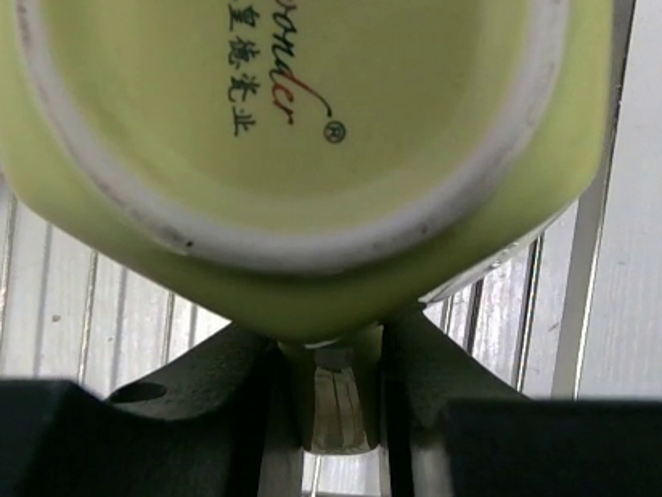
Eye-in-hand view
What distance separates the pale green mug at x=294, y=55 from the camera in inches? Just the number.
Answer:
2.7
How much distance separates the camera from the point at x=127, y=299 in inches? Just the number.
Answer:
10.2
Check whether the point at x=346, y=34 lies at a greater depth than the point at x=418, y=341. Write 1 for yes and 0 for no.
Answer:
0
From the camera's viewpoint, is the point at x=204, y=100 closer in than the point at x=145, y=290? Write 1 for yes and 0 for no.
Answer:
1
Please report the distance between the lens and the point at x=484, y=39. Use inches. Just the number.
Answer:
2.6
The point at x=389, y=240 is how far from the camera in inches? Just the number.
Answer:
2.7
